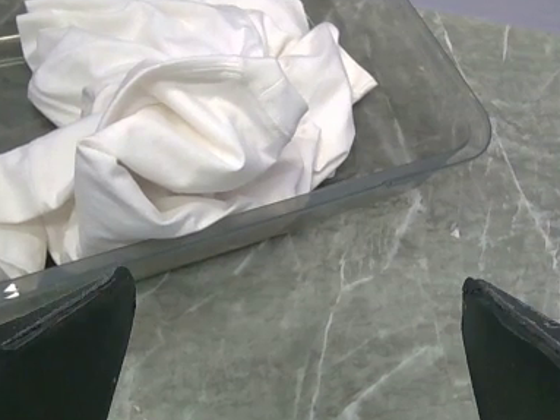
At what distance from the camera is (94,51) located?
17.59 inches

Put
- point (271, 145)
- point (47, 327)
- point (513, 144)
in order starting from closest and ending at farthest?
1. point (47, 327)
2. point (271, 145)
3. point (513, 144)

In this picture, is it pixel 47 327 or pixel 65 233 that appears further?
pixel 65 233

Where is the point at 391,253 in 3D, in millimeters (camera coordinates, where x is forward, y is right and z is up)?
(465, 92, -36)

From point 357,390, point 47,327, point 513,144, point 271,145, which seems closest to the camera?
point 47,327

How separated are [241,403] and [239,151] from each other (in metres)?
0.169

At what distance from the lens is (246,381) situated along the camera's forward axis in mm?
390

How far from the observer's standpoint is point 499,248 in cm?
49.0

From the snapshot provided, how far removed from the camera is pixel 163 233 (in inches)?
12.76

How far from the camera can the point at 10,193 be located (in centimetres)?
35.3

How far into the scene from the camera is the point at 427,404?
0.405 meters

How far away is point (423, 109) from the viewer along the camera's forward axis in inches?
22.00

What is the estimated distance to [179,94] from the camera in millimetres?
332

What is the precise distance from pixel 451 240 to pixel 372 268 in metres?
0.081

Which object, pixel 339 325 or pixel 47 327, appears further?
pixel 339 325

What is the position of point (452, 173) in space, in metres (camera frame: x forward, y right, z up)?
(0.524, 0.161, 0.034)

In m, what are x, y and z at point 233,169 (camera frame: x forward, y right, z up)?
(0.334, -0.026, 0.023)

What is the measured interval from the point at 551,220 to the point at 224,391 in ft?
1.116

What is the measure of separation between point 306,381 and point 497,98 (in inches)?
14.57

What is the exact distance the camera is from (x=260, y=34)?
1.667 ft

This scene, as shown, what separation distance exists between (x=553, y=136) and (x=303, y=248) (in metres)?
0.313

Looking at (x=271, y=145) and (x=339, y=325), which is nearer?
(x=271, y=145)

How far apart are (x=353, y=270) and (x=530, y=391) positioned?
353 millimetres
